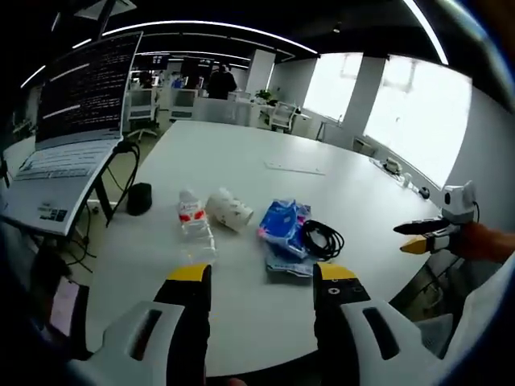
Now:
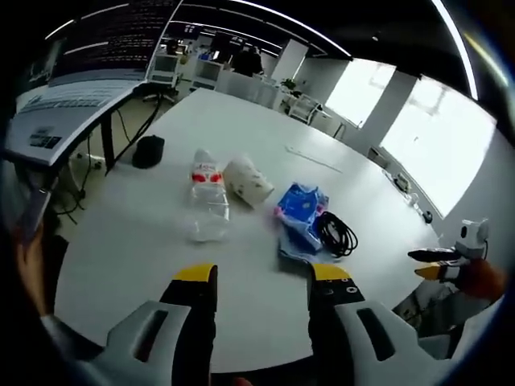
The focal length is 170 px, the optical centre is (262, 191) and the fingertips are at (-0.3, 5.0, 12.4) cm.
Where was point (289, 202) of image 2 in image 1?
[270, 220]
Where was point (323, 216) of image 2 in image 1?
[305, 225]
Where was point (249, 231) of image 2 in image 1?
[237, 253]
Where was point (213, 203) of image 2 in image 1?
[200, 237]
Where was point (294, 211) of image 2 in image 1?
[276, 227]
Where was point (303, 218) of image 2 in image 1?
[283, 233]
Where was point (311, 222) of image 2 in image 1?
[291, 235]
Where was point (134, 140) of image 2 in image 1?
[125, 193]
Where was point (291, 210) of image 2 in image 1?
[273, 227]
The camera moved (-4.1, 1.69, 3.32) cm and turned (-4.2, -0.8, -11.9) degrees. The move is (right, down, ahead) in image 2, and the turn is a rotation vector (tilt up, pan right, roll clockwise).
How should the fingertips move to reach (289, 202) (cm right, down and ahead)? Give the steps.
Same point in image 1: (270, 220)
Lens distortion: small
With the camera's turn undone = (270, 220) rotated by (4.2, 0.8, 11.9) degrees = (267, 209)
Parallax in x = 267 - 289 = -22 px
Pixels from centre = 267 - 262 = 5 px
Depth = (focal length * move right - pixels from centre * move ahead) / parallax = (170 * (-4.1) - 5 * 3.32) / (-22) = (-697 - 16.6) / (-22) = -713.6 / (-22) = 32.4 cm
Right of the camera = (x - centre x) * depth / focal length = (289 - 262) * 32.4 / 170 = 5.1 cm
Down from the camera = (y - centre y) * depth / focal length = (202 - 191) * 32.4 / 170 = 2.1 cm
Offset = (right, down, depth) - fingertips = (5.1, 2.1, 32.4) - (-0.3, 5.0, 12.4) = (5.4, -2.9, 20.0) cm
Between the fingers? no
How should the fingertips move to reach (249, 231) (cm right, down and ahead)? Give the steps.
Same point in image 1: (237, 253)
Lens distortion: too large to triangulate
Depth ≈ 27.0 cm
Right of the camera = (x - centre x) * depth / focal length = (249 - 262) * 27.0 / 170 = -2.1 cm
Down from the camera = (y - centre y) * depth / focal length = (231 - 191) * 27.0 / 170 = 6.4 cm
Offset = (right, down, depth) - fingertips = (-2.1, 6.4, 27.0) - (-0.3, 5.0, 12.4) = (-1.8, 1.4, 14.6) cm
Between the fingers? no
